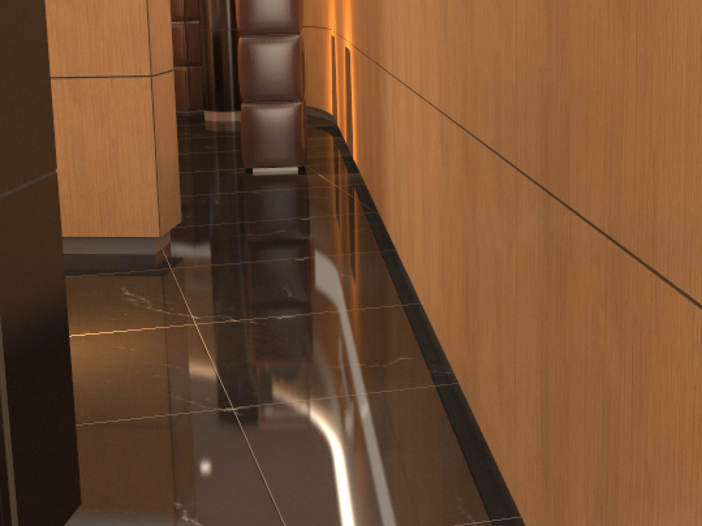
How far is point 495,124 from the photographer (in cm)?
289

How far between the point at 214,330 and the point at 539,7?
8.64ft

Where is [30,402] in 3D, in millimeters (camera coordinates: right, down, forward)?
(-742, 324, 2675)

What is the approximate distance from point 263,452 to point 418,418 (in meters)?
0.54

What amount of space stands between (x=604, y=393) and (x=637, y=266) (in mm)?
310

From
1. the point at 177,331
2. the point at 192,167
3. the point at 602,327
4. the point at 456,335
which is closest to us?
the point at 602,327

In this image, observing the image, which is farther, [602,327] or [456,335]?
[456,335]

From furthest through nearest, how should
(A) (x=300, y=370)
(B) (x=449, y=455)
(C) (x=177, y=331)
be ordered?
(C) (x=177, y=331) → (A) (x=300, y=370) → (B) (x=449, y=455)

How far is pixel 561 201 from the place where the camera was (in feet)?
7.46

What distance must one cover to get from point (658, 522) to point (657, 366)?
0.78ft

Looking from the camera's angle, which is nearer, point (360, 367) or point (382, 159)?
point (360, 367)

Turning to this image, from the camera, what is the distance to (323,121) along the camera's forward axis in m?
11.6

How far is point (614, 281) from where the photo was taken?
1.93 m

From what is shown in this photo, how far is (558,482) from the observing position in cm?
240

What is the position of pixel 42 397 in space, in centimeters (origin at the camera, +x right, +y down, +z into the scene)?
(-73, 32, 274)

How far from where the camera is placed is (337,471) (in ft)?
10.9

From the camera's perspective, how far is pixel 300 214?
6.97 m

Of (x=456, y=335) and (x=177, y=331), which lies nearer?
(x=456, y=335)

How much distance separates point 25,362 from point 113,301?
2524mm

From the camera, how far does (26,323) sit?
2.64 meters

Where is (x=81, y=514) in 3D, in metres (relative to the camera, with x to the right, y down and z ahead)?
(-0.72, 0.67, 3.08)

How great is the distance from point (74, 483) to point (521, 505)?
113 centimetres

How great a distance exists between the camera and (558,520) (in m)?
2.41
